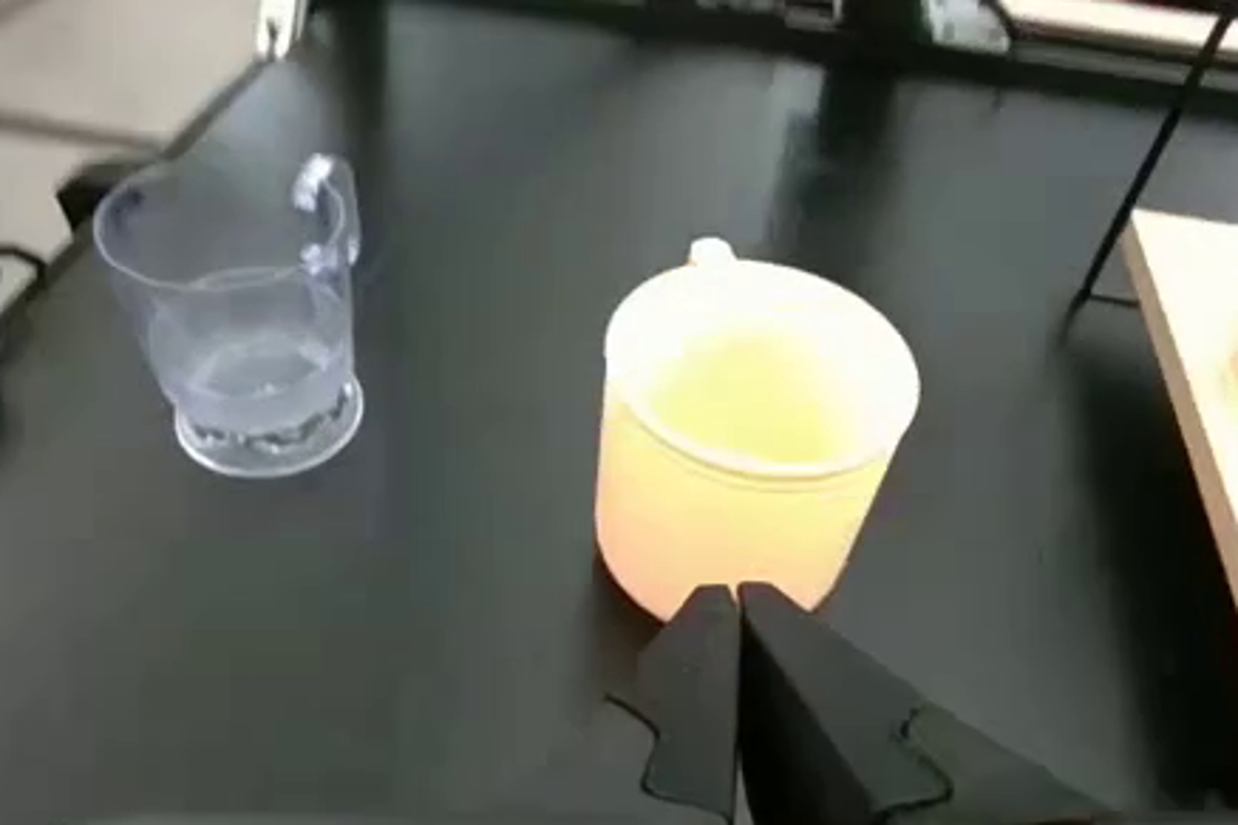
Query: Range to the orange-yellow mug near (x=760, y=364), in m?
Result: 0.284m
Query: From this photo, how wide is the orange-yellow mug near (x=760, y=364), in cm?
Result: 7.9cm
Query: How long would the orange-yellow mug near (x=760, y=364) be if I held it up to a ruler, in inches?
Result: 4.4in
